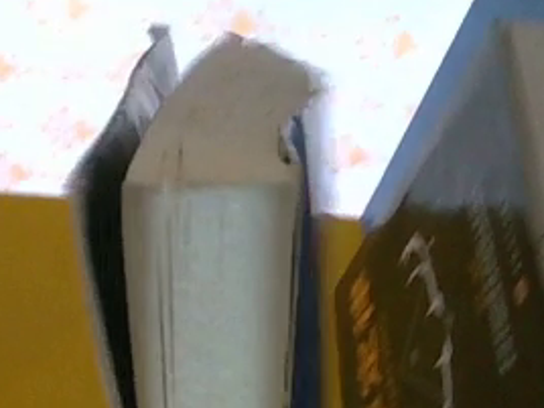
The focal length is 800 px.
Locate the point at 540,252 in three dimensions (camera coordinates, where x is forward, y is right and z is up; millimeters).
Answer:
(216, 72, -13)

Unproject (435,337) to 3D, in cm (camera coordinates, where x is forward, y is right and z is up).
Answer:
(28.5, 5.8, -4.8)

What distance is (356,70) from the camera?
25.12 inches

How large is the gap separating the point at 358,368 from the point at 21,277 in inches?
7.05

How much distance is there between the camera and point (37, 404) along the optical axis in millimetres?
373

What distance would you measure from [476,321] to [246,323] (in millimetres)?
200

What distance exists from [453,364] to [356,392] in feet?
0.387

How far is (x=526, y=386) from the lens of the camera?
218 millimetres

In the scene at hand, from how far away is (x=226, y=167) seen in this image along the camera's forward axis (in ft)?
0.216

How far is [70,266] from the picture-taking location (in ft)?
1.362

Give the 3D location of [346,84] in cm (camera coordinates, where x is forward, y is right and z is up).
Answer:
(65.2, 5.9, 9.6)

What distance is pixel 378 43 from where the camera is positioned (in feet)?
2.019

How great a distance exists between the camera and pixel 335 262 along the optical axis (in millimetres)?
446

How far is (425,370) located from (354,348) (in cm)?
9.2

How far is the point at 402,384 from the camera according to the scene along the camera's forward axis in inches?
12.41

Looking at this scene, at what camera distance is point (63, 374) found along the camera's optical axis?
1.261ft

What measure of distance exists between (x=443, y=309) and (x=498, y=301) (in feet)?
0.143

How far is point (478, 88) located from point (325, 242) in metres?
0.201
